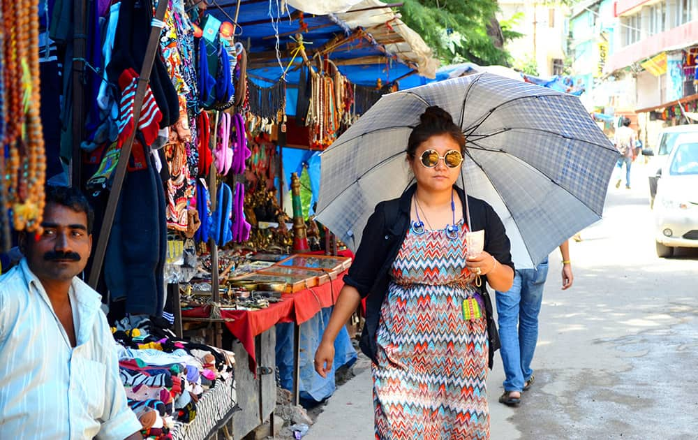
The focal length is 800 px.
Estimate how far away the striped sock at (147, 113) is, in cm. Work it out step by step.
Edges: (125, 69), (124, 144)
Actual span ≈ 32.7 cm
Span in pixels = sqrt((125 - 124)^2 + (144 - 69)^2) = 75 px
Depth = focal length * actual span / span in pixels = 800 * 32.7 / 75 = 348.8 cm
